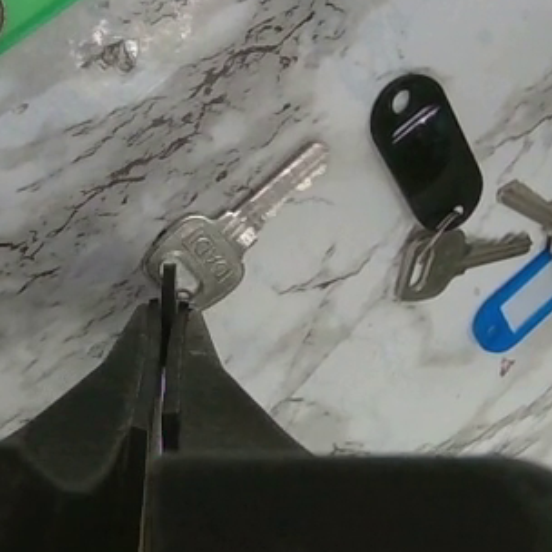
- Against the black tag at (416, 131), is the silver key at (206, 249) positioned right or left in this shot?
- left
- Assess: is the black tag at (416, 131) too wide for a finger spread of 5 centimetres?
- no
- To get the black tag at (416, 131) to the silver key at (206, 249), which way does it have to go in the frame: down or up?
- down
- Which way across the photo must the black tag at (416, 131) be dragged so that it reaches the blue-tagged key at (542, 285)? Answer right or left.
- right
